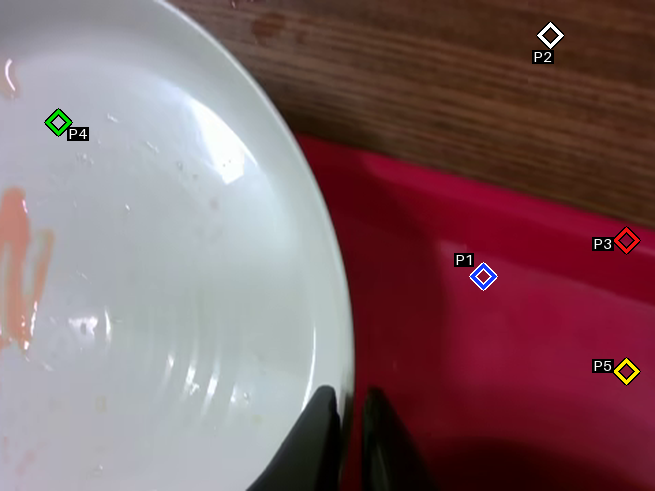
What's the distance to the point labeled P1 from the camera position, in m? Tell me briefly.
I'd say 0.116 m.

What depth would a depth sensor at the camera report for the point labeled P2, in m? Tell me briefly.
About 0.117 m.

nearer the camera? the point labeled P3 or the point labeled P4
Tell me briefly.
Should be the point labeled P3.

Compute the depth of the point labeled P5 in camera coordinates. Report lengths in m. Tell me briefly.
Close to 0.107 m.

